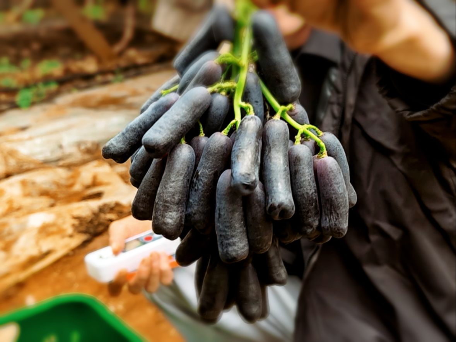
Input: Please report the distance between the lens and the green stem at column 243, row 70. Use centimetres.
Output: 32.5 cm.
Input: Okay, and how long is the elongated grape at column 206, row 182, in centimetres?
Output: Around 4.7 cm, longest side.
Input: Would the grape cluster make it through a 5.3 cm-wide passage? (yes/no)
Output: No
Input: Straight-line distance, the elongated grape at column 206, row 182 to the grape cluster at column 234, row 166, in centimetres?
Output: Just about 2.3 cm.
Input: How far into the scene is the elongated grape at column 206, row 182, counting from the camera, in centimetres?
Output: Its depth is about 32.5 cm.
